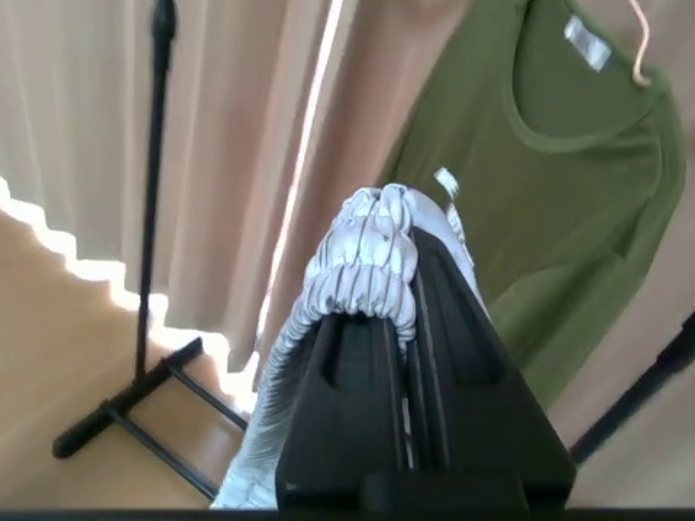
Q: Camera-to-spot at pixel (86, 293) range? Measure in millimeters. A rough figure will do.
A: 1185 millimetres
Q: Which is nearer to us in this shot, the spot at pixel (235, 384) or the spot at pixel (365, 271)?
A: The spot at pixel (365, 271)
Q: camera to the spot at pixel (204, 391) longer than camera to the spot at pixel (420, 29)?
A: Yes
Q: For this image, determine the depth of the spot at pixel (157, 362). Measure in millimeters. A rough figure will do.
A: 1079 millimetres
